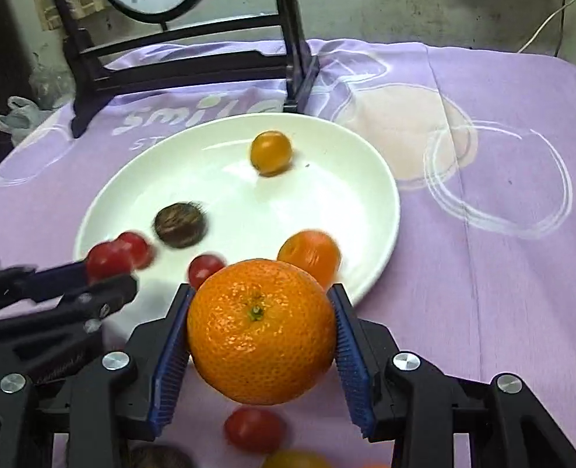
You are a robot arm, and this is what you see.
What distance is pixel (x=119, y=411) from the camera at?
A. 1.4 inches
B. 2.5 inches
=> B
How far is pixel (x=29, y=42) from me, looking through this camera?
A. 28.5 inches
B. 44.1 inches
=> B
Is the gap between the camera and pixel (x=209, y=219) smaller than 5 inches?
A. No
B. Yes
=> A
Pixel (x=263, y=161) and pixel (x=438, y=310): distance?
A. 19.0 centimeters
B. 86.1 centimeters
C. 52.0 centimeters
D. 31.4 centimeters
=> A
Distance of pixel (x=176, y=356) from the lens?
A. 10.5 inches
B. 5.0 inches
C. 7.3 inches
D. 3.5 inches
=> D
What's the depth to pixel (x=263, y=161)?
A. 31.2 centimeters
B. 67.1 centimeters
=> A
